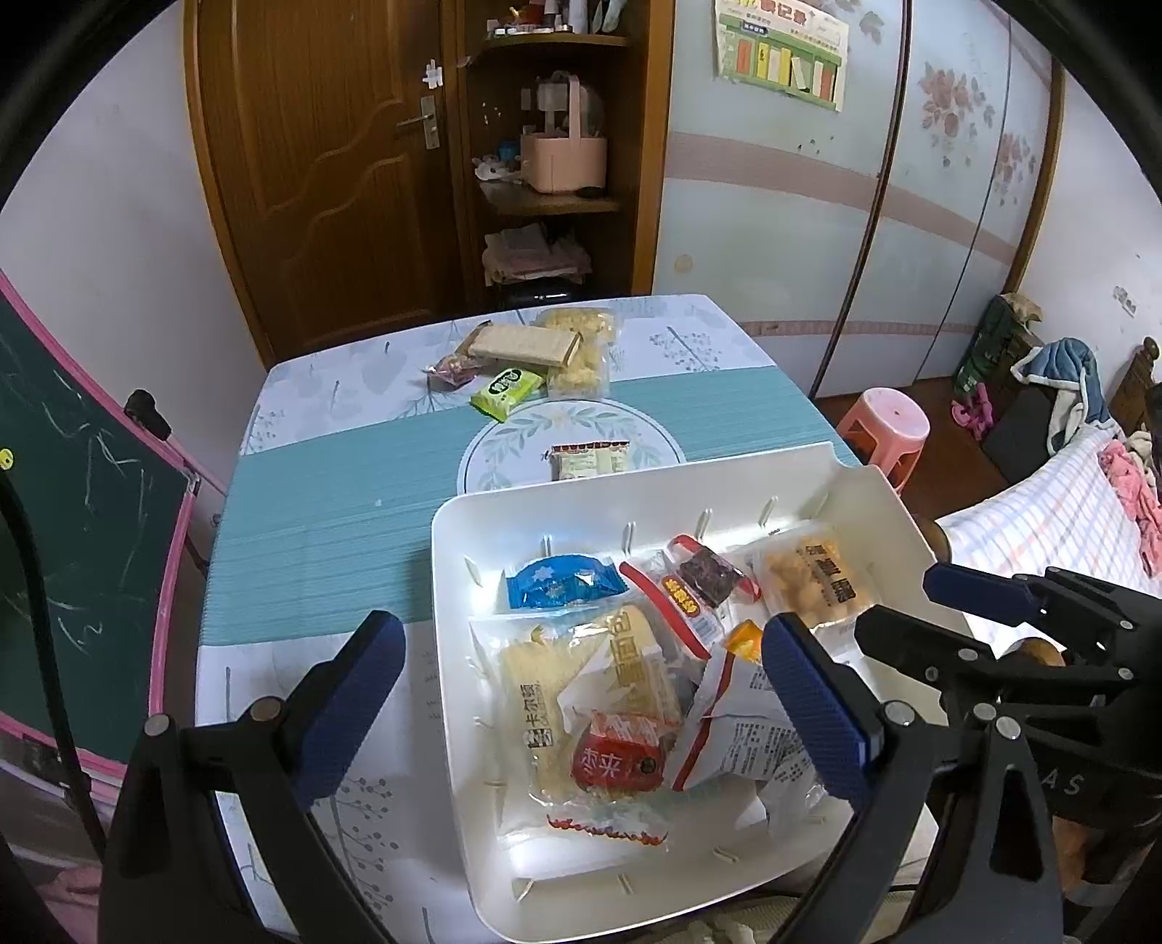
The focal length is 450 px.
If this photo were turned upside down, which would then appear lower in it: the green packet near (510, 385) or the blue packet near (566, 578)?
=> the green packet
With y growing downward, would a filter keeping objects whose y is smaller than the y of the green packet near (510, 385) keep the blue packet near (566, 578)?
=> no
